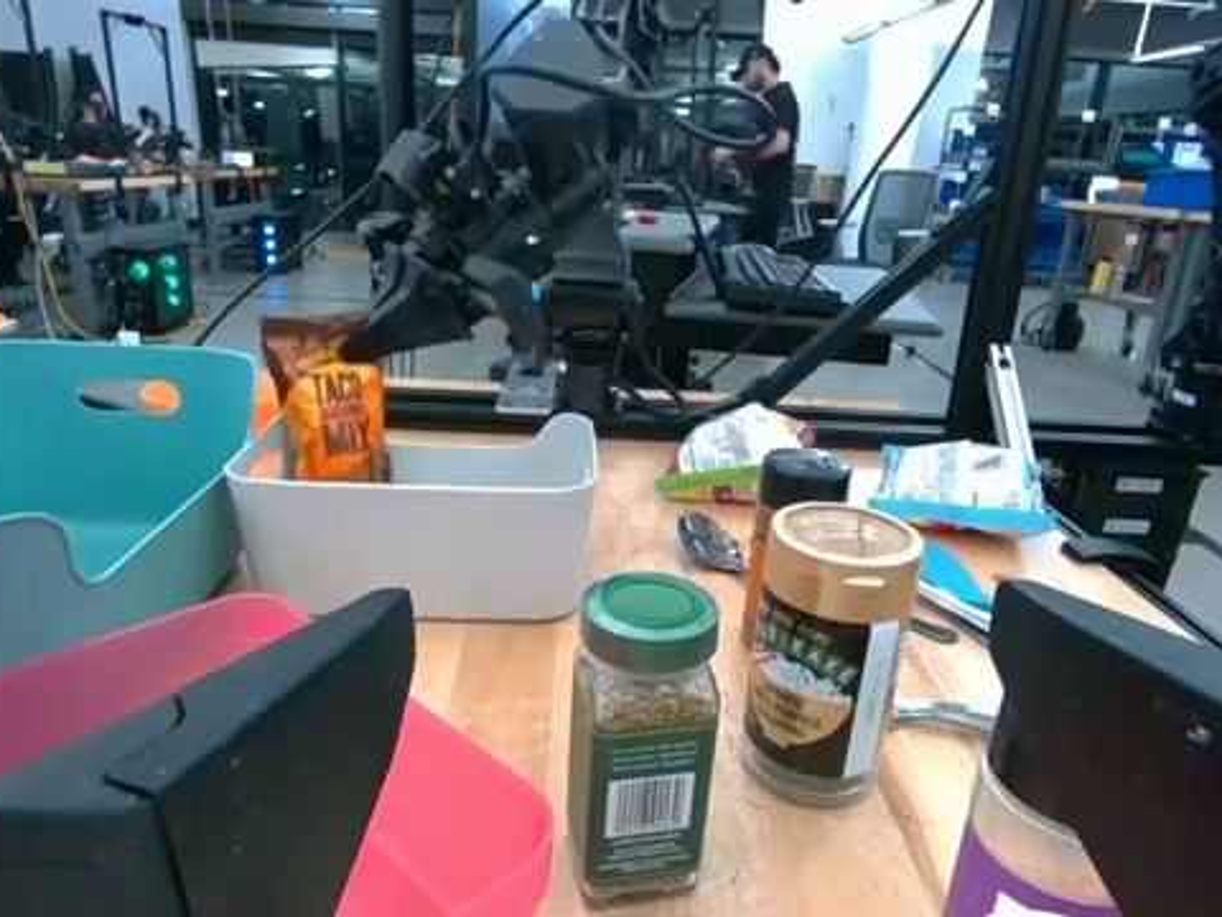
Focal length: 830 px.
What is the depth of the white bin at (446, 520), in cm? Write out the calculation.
Actual size ~ 17.6 cm
Edge pixels: (243, 534), (591, 516)
Apparent size = sqrt((591 - 243)**2 + (534 - 516)**2) = 348 px
Distance = focal length * actual size / apparent size = 830 * 17.6 / 348 = 42.0 cm
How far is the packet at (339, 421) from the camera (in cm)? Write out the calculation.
Actual size ~ 5.6 cm
Edge pixels: (288, 425), (384, 418)
Apparent size = sqrt((384 - 288)**2 + (425 - 418)**2) = 96 px
Distance = focal length * actual size / apparent size = 830 * 5.6 / 96 = 48.4 cm
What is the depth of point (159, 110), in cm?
461.4
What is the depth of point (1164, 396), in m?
0.809
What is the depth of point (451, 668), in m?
0.405
